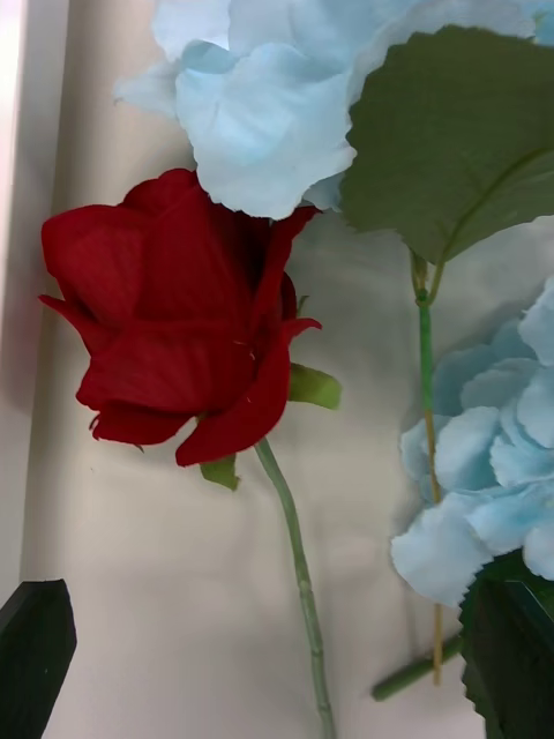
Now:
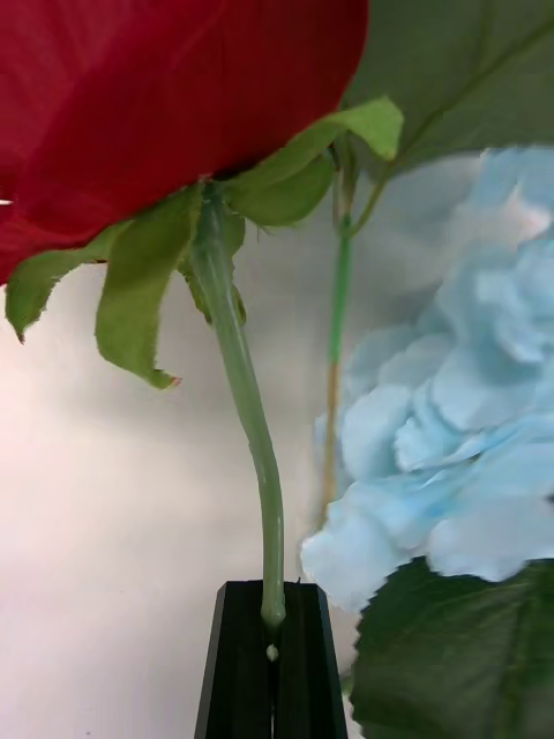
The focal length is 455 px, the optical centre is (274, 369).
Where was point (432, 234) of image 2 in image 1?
[503, 261]
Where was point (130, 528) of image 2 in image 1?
[240, 538]
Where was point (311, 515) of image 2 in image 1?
[395, 520]
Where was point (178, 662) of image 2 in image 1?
[281, 653]
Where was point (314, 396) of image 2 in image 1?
[399, 414]
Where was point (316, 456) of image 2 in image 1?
[401, 467]
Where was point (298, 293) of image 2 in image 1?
[385, 321]
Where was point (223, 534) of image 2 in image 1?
[320, 539]
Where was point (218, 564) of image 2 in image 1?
[316, 566]
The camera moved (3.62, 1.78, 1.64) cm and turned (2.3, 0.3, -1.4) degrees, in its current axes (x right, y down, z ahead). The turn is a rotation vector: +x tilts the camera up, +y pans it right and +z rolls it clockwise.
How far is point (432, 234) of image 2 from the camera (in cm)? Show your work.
Match in image 1: (503, 261)
Lens distortion: small
Without the rotation = (503, 261) rotated by (-2.3, -0.3, 1.4) degrees = (500, 286)
Shift in x = 500 - 432 = 68 px
Pixels from centre = 500 - 274 = 226 px
Depth = (focal length × move right - pixels from centre × move ahead) / shift = (455 × 3.62 - 226 × 1.64) / 68 = (1647.1 - 370.64) / 68 = 1276.46 / 68 = 18.8 cm
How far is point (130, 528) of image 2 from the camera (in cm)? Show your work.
Match in image 1: (240, 538)
Lens distortion: small
Without the rotation = (240, 538) rotated by (-2.3, -0.3, 1.4) degrees = (233, 558)
Shift in x = 233 - 130 = 103 px
Pixels from centre = 233 - 274 = -41 px
Depth = (focal length × move right - pixels from centre × move ahead) / shift = (455 × 3.62 - (-41) × 1.64) / 103 = (1647.1 - (-67.24)) / 103 = 1714.34 / 103 = 16.6 cm
